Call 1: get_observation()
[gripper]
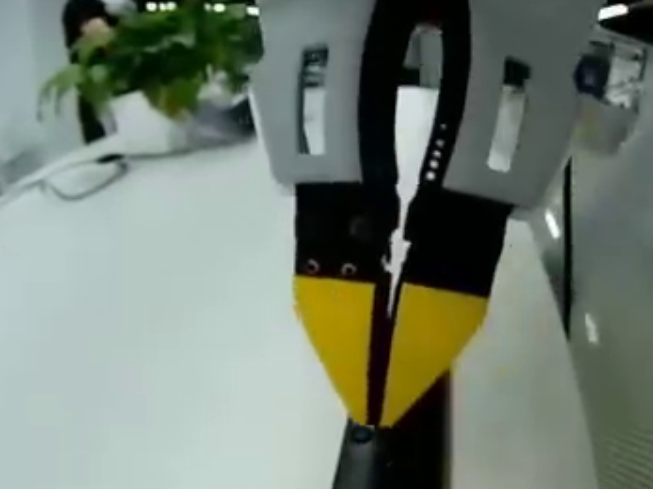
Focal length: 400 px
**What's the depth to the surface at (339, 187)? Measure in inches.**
Around 3.7 inches

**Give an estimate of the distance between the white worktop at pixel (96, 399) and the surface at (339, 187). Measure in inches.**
Around 6.9 inches

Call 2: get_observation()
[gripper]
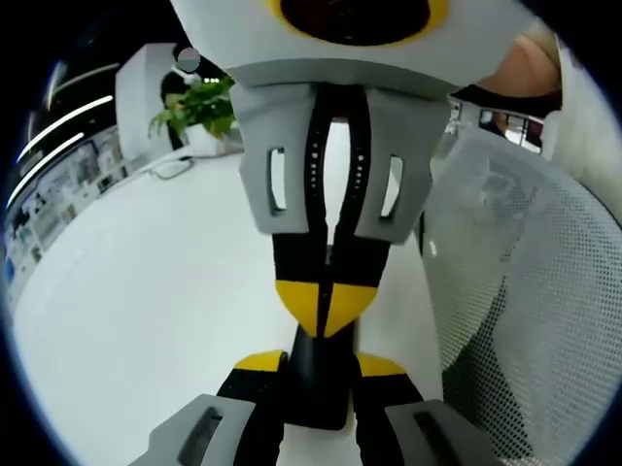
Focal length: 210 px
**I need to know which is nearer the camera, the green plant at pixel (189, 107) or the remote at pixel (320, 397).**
The remote

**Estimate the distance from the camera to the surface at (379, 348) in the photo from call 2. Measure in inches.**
Around 5.1 inches

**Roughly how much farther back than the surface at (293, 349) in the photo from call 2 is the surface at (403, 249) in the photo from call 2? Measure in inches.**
Around 3.6 inches

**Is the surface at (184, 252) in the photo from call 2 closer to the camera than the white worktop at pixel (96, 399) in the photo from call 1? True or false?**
False

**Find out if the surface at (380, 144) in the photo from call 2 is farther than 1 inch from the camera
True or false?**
True

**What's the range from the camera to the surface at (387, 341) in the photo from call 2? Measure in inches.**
Around 5.2 inches

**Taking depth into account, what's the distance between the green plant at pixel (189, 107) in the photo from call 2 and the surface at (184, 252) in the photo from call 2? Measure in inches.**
Around 21.2 inches

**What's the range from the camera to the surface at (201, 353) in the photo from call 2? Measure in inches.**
Around 4.7 inches

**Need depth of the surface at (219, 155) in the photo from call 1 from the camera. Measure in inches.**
Around 23.6 inches

